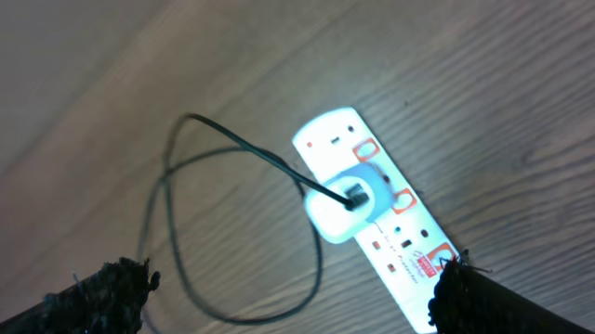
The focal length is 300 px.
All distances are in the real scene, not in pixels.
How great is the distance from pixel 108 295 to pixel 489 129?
0.938 ft

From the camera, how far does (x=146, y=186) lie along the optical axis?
0.392m

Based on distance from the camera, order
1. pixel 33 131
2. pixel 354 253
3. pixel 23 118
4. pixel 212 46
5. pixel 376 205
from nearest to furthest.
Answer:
pixel 376 205 < pixel 354 253 < pixel 212 46 < pixel 23 118 < pixel 33 131

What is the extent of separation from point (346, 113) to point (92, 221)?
39.2cm

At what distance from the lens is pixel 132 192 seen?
0.402 meters

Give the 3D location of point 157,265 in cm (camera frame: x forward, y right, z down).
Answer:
(38.5, -17.6, 12.9)

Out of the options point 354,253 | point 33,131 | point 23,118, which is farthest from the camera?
point 33,131

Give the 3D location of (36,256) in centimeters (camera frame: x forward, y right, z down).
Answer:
(47.6, -41.1, 14.5)

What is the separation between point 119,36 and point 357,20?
31.5 centimetres

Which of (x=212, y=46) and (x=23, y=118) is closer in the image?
(x=212, y=46)

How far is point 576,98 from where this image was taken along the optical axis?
0.767 feet

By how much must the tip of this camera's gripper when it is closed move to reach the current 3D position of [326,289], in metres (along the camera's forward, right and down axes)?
(0.210, 0.033, 0.090)

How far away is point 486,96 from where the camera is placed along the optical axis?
255 millimetres

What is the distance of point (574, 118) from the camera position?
23.4cm

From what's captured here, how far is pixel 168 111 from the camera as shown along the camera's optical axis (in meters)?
0.381

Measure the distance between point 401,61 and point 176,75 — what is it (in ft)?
0.874

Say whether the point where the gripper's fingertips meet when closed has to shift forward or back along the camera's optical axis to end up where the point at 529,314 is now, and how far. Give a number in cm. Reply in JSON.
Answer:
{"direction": "back", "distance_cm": 3.2}

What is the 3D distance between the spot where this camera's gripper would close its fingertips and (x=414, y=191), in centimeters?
19.3

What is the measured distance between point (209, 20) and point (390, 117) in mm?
243

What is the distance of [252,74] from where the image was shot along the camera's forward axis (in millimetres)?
338

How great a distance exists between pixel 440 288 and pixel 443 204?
0.192 m

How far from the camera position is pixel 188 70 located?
37.0 cm

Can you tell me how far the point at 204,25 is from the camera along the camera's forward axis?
36.2cm

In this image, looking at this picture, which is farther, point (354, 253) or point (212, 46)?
point (212, 46)

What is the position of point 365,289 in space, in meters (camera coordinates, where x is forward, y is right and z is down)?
(0.290, 0.069, 0.120)

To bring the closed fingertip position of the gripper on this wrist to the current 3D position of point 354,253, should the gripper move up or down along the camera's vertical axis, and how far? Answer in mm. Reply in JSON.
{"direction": "down", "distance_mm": 51}

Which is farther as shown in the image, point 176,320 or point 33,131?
point 33,131
